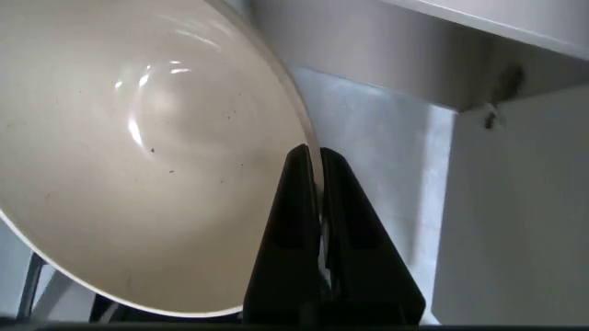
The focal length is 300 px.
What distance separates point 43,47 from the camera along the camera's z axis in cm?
12.4

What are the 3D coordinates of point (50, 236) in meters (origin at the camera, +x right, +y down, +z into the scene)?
(-0.114, 0.034, 0.140)

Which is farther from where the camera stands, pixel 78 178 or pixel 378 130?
pixel 378 130

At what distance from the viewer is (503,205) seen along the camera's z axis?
44.5 centimetres

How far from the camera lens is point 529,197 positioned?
1.294 feet

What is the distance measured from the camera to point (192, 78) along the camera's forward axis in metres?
0.150

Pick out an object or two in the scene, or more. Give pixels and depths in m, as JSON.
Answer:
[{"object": "bowl", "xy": [157, 157], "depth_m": 0.168}]

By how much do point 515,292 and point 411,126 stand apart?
377mm

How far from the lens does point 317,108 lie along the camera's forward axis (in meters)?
0.674

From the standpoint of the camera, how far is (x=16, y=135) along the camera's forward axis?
0.133m

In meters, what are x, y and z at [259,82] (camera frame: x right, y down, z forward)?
(-0.016, -0.037, 0.137)

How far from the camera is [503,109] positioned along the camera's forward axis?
1.541 ft

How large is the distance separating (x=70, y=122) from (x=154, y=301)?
0.313ft

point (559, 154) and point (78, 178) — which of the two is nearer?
point (78, 178)

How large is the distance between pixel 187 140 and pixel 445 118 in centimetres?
64.8

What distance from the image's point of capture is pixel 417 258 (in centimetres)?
70.6

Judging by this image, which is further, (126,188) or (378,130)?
(378,130)

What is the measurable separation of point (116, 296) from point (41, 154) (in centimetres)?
7.5
